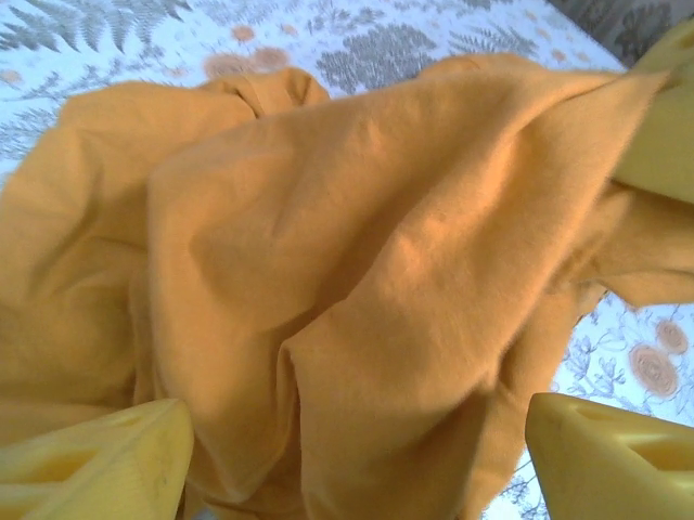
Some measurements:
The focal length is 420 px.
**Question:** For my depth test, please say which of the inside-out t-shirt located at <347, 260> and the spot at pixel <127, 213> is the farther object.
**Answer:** the spot at pixel <127, 213>

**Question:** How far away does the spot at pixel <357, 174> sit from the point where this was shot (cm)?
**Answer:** 11.7 cm.

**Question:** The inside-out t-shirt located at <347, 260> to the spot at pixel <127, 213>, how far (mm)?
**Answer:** My estimate is 173 mm.

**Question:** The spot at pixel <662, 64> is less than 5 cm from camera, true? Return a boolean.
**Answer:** false

